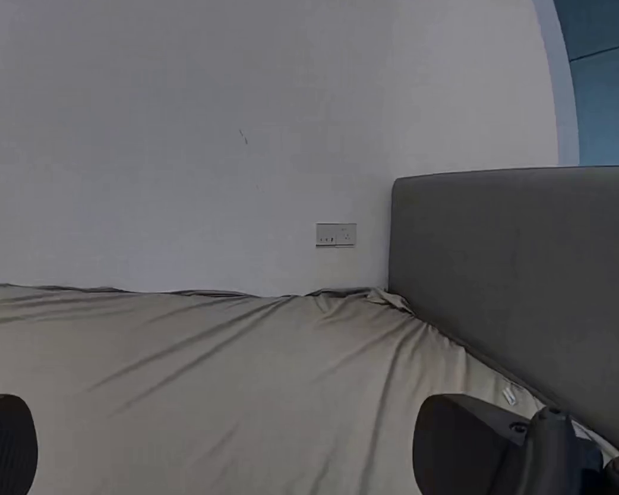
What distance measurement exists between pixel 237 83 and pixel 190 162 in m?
0.38

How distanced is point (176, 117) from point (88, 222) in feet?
1.88

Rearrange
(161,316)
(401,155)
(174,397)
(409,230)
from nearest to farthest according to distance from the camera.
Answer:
1. (174,397)
2. (161,316)
3. (409,230)
4. (401,155)

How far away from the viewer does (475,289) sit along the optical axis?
3.016ft

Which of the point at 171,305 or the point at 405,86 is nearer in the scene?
the point at 171,305

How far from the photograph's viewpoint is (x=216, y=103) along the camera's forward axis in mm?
1241

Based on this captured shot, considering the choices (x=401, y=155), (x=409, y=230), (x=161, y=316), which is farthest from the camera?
(x=401, y=155)

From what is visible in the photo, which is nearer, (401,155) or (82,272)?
(82,272)

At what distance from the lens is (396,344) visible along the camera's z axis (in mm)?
970

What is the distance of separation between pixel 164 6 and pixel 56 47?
52.7 centimetres

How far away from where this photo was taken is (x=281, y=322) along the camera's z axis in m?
1.10

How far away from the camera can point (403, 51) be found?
4.567ft

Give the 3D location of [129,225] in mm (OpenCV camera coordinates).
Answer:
(-722, -89, 1226)

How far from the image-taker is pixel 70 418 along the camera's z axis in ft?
1.53

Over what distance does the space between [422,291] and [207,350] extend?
77.9cm

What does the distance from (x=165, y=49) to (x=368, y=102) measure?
89.1cm

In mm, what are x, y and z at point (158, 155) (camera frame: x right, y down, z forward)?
(-589, -372, 1215)

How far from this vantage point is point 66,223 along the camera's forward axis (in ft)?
3.78

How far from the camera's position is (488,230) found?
87.1 centimetres

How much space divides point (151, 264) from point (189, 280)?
0.562 feet

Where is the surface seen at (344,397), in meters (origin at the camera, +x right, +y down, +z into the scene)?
(0.087, 0.316, 0.681)

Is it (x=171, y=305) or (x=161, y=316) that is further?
(x=171, y=305)

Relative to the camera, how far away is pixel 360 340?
99.5 cm
